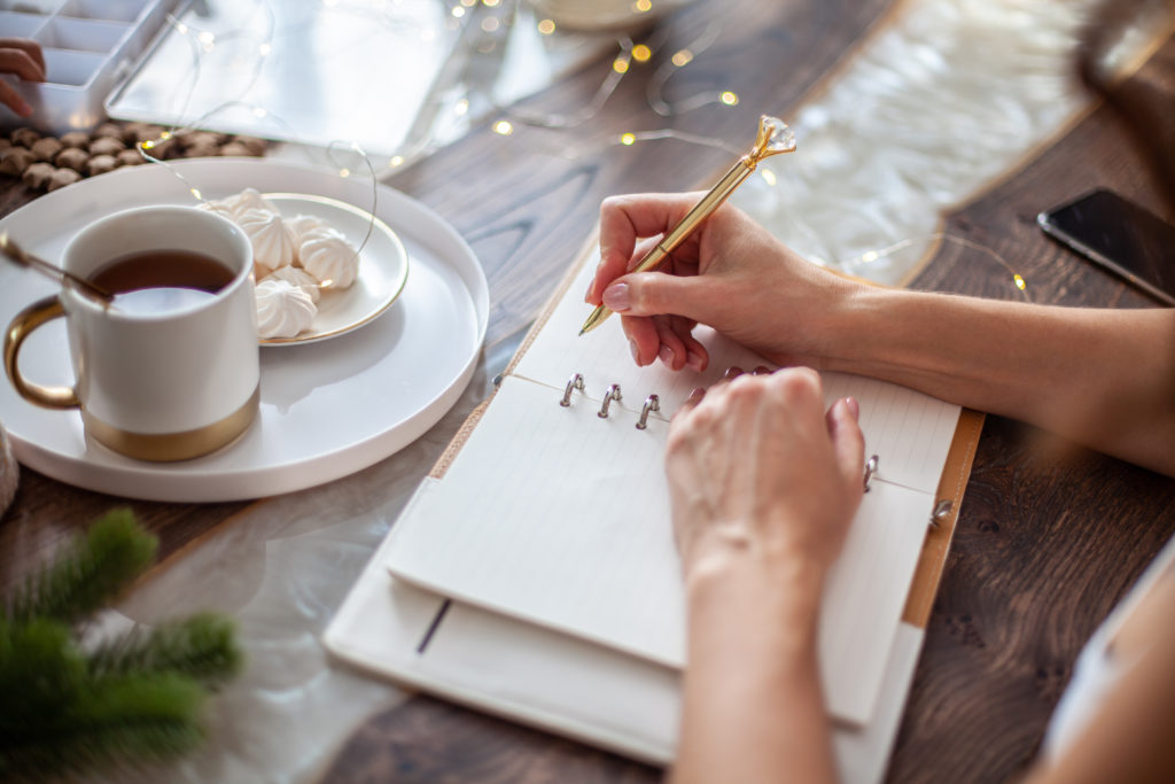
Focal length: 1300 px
Distance of the gold pen at [711, 201] from the lens?
=> About 17.4 inches.
Distance of the white notebook at [611, 507] from the lens?
=> About 16.0 inches.
Distance of the white plate at [371, 268] from the lens?
=> About 18.9 inches.
